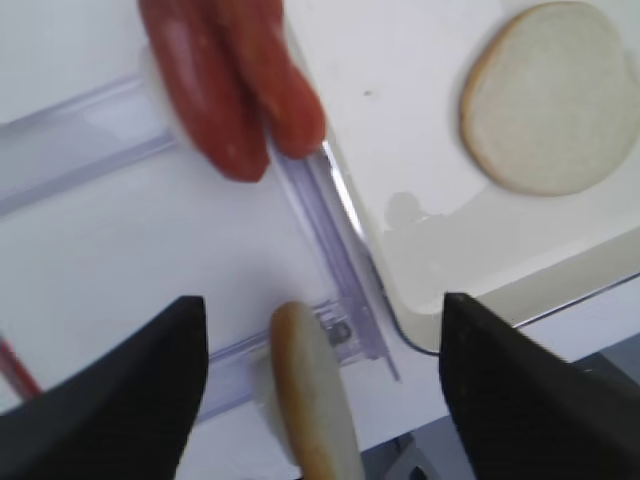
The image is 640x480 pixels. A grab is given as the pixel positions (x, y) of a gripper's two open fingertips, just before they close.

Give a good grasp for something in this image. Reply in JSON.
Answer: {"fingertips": [[340, 264], [387, 234]]}

